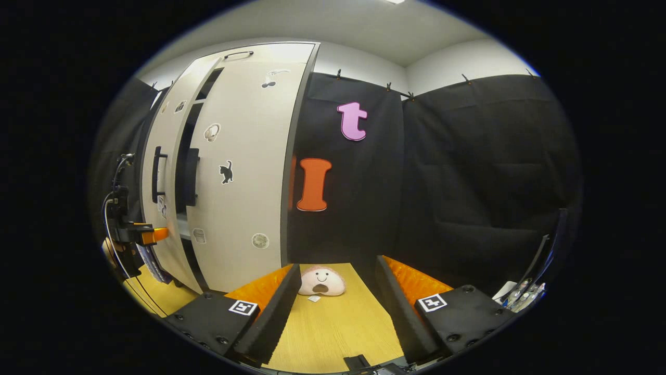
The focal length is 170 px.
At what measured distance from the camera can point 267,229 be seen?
39.7 centimetres

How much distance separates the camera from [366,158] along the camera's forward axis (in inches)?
38.81

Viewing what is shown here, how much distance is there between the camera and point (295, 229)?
0.925 metres

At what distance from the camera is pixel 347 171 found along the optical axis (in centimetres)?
96.9

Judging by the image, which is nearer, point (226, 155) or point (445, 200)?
point (226, 155)

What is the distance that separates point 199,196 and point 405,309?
48.0 centimetres

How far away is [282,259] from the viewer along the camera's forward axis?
41.5 centimetres

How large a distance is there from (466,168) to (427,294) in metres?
0.897

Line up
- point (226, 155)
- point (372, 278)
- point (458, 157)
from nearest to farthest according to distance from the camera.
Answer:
point (226, 155) < point (458, 157) < point (372, 278)

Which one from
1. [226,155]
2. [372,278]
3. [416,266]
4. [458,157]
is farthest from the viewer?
[372,278]

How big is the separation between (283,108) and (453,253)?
103.0cm

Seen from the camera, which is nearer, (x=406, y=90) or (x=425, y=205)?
(x=425, y=205)

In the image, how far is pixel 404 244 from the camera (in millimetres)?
949

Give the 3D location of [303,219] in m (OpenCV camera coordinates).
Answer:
(-0.176, 0.178, 0.929)

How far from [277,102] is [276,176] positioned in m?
0.236

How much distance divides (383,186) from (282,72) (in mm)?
877

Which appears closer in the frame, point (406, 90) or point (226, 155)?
point (226, 155)

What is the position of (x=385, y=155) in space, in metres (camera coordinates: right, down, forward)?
(0.330, -0.262, 1.002)

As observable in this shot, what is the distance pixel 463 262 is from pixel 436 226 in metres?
0.290

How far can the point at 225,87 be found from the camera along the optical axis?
1.045 feet

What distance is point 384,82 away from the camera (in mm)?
1081

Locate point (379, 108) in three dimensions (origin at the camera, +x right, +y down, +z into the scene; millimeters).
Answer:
(328, -673, 1019)

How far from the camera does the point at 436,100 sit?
2.653 feet
